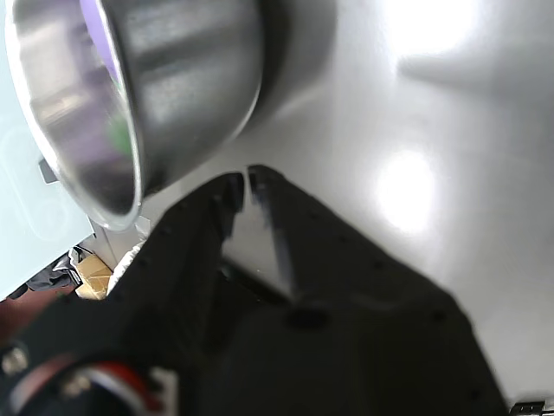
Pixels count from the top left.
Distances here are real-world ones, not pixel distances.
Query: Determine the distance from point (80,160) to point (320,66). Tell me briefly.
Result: It's about 19.8 centimetres.
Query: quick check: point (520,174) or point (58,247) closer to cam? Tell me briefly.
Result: I'd say point (520,174).
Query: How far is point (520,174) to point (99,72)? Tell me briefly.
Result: It comes to 31.1 centimetres.
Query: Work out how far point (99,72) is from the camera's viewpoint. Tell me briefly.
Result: 27.3 centimetres from the camera.
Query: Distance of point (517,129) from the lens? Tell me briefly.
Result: Roughly 13.1 centimetres from the viewpoint.
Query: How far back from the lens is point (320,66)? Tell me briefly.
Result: Looks like 18.2 centimetres.
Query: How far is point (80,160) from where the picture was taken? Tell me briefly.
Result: Estimated at 26.4 centimetres.
